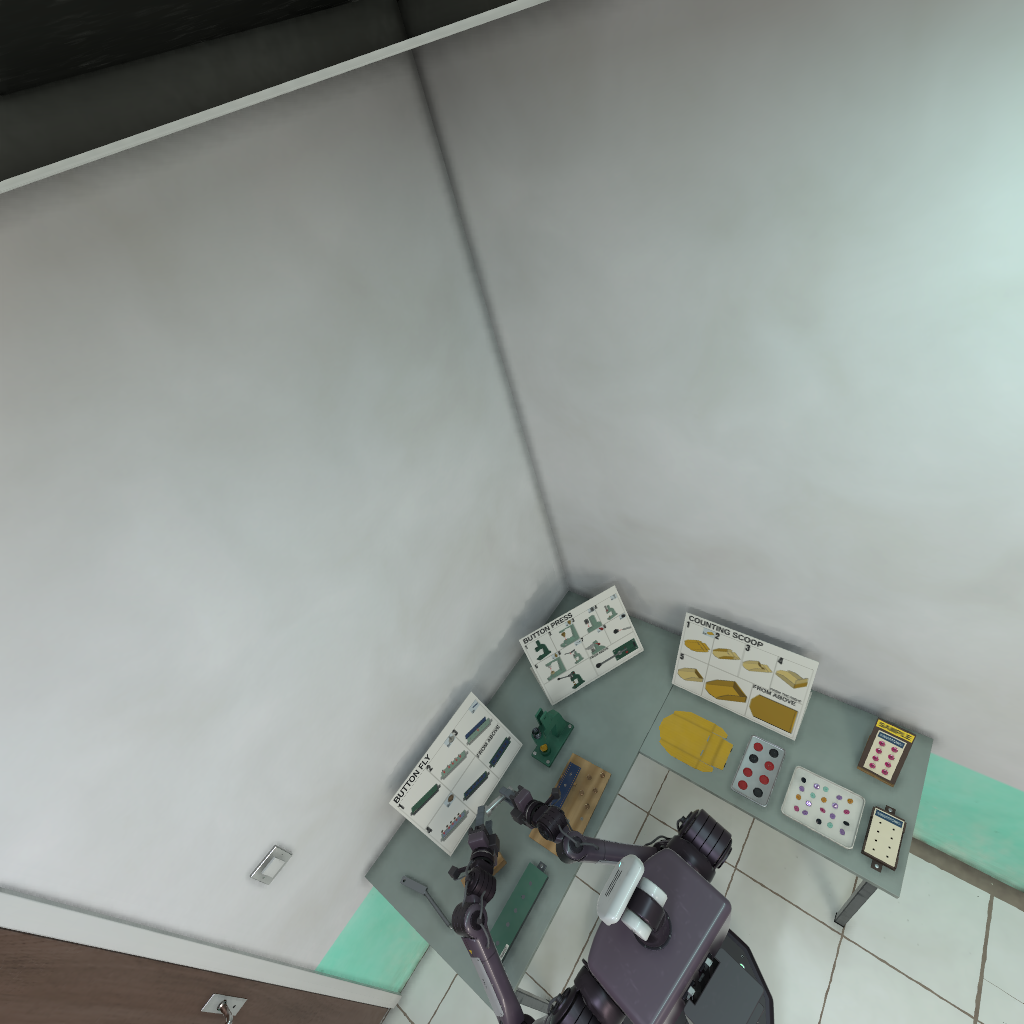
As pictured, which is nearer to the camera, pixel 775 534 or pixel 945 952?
pixel 775 534

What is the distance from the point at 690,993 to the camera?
101.2cm

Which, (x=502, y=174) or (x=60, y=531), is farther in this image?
(x=502, y=174)

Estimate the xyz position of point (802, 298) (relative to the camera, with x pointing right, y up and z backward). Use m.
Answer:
(0.557, 0.410, -1.016)

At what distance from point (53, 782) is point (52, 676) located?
0.705ft

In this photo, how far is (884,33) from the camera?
73.0cm

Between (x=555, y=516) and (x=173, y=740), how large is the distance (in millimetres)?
1367

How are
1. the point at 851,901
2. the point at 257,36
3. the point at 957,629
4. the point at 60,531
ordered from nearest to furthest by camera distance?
the point at 60,531
the point at 257,36
the point at 957,629
the point at 851,901

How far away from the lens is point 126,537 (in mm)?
955

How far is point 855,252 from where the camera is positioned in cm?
91.8

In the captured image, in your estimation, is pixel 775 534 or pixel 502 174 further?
pixel 775 534

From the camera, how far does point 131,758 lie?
106.5 centimetres

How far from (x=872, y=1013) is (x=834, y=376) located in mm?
2180

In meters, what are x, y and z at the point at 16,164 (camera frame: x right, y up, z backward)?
(-0.747, 0.524, -0.799)

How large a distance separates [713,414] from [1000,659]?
92.7cm

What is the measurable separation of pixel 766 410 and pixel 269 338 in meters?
1.090

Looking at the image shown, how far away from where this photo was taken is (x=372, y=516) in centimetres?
139.1

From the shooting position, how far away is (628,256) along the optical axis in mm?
1165

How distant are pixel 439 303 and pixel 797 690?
5.205 ft

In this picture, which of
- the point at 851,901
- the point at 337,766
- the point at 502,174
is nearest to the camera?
the point at 502,174

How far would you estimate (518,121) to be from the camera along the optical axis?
1.107 m

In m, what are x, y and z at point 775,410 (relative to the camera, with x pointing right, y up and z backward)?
(0.600, 0.231, -1.207)

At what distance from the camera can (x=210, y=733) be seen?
1.187 metres
